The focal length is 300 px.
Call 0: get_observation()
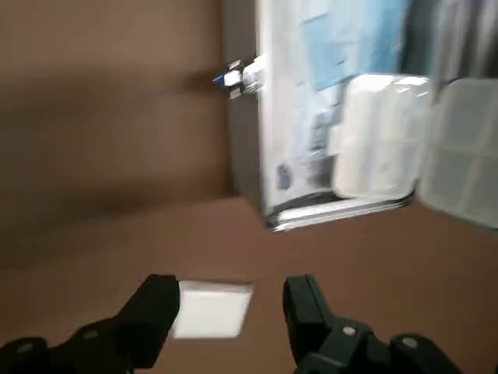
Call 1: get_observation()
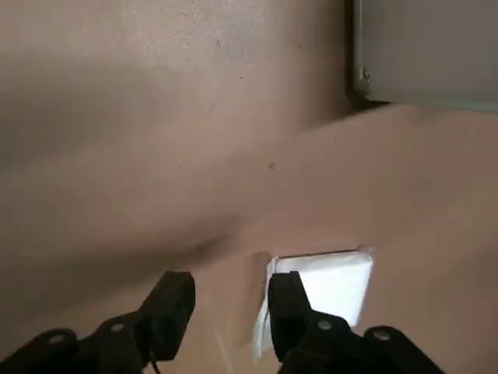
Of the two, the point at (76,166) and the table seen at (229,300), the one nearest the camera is the point at (76,166).
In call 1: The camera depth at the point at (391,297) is 344 millimeters.
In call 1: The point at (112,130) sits 164 millimeters from the camera.
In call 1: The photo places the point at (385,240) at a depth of 302 millimeters.
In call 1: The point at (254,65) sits 185 millimeters from the camera.
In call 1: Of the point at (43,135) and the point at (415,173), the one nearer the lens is the point at (43,135).
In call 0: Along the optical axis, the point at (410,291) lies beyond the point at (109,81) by 250 millimeters.
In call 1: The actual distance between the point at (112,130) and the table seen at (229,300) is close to 156 millimeters.
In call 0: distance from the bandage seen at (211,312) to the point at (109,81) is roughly 300 millimeters
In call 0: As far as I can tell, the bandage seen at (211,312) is 399 millimeters from the camera.
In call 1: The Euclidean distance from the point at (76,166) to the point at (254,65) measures 118 millimeters.
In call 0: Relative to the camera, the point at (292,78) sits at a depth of 250 millimeters.
